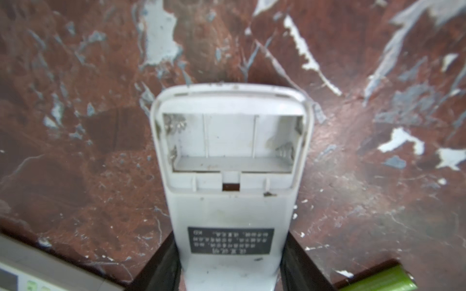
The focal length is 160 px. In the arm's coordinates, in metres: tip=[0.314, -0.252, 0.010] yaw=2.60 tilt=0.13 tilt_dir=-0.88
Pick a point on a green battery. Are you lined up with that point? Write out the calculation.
Green battery: pixel (394, 279)
Where the gripper would land: (230, 239)
Error right in the picture ≈ 0.092 m
Error up in the picture ≈ -0.017 m
Picture right, in the arm's axes = (cos(yaw), sin(yaw)) = (cos(2.60), sin(2.60)) = (-0.857, 0.516)
Picture up, in the arm's axes = (-sin(yaw), cos(yaw)) = (-0.516, -0.857)
Move = error right * picture right + error up * picture up = 0.092 * (-0.857, 0.516) + (-0.017) * (-0.516, -0.857) = (-0.070, 0.062) m
Target = tip + move = (0.314, -0.252) + (-0.070, 0.062) = (0.244, -0.190) m
Length of the move = sqrt((-0.070)^2 + 0.062^2) = 0.094 m
Lined up (within 0.02 m)? 0.094 >= 0.02, so no
